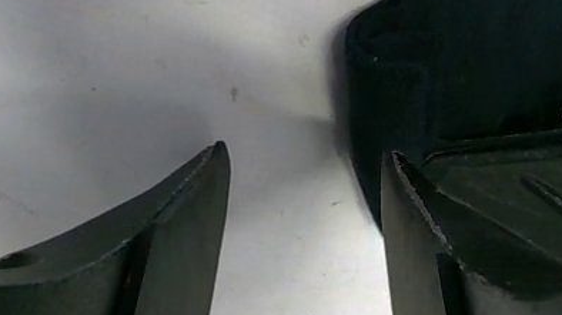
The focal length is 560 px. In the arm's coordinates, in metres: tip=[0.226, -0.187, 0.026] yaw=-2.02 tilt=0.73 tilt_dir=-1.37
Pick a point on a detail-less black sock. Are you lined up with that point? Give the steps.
Detail-less black sock: at (485, 44)
Spot straight below the gripper: (267, 130)
Offset right in the image ~ 0.088 m
Offset up in the image ~ 0.009 m
Image right, in the arm's axes = (cos(yaw), sin(yaw)) = (cos(-2.02), sin(-2.02)) = (-0.434, -0.901)
Image up, in the arm's axes = (-sin(yaw), cos(yaw)) = (0.901, -0.434)
Move = offset right * image right + offset up * image up = 0.088 * (-0.434, -0.901) + 0.009 * (0.901, -0.434) = (-0.030, -0.083) m
Goal = tip + move = (0.226, -0.187) + (-0.030, -0.083) = (0.196, -0.270) m
Length of the move = sqrt((-0.030)**2 + (-0.083)**2) = 0.088 m
Lined up (within 0.02 m)? 0.088 >= 0.02, so no
